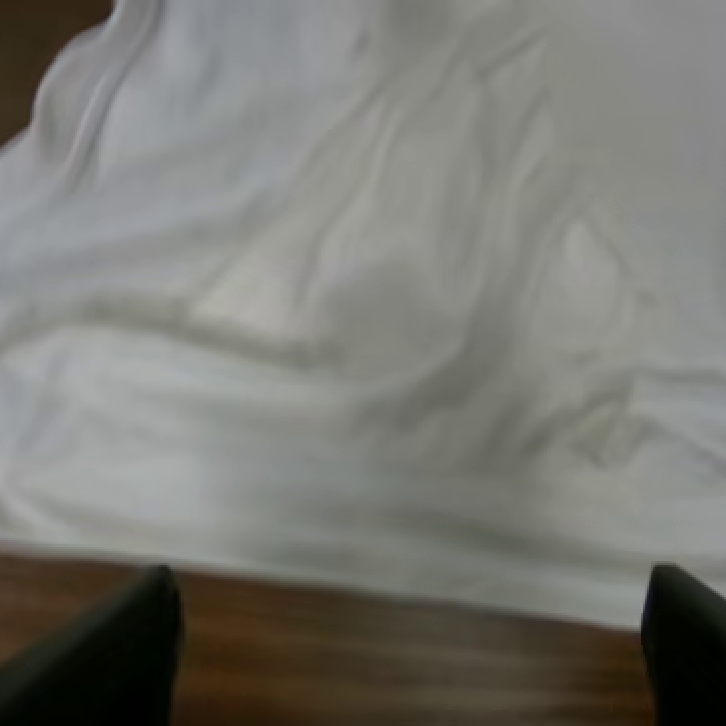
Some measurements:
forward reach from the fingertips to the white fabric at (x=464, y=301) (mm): 167
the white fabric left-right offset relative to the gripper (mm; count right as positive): +18
